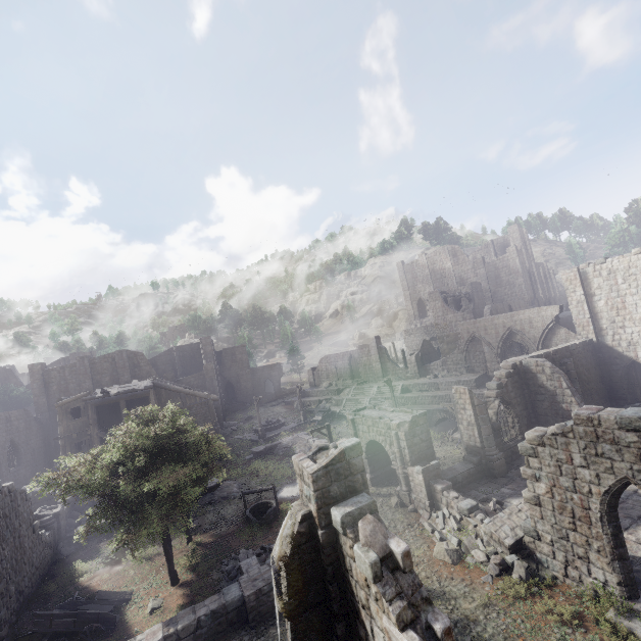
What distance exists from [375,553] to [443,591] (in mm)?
10057

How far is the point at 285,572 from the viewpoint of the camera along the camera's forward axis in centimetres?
647

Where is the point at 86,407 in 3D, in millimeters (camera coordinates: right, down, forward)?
(-19679, 7381, 27462)

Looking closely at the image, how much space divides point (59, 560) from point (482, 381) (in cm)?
3719

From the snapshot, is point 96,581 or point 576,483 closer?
point 576,483

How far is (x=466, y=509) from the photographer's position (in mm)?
15559

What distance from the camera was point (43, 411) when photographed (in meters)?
38.8

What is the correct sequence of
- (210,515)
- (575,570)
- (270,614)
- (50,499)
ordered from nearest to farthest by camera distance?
(575,570) → (270,614) → (210,515) → (50,499)

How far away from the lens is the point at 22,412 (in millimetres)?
35769

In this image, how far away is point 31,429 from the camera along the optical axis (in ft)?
120

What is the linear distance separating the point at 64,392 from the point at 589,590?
49594mm

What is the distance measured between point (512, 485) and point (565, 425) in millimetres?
9081

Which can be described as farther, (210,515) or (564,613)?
(210,515)

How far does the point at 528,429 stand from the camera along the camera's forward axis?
22.1 meters

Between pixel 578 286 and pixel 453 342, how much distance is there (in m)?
22.2

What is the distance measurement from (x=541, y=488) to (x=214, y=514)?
65.3 feet

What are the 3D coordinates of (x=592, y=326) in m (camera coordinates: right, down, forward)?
(22.34, 0.51, 26.76)

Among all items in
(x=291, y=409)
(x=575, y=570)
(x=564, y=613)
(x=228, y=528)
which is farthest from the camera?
(x=291, y=409)

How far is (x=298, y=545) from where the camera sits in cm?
671

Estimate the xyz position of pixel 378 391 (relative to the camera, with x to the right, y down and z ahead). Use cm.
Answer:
(731, 908, 4137)

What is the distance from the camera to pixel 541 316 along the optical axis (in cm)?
3038

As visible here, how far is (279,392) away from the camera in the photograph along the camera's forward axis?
6030cm
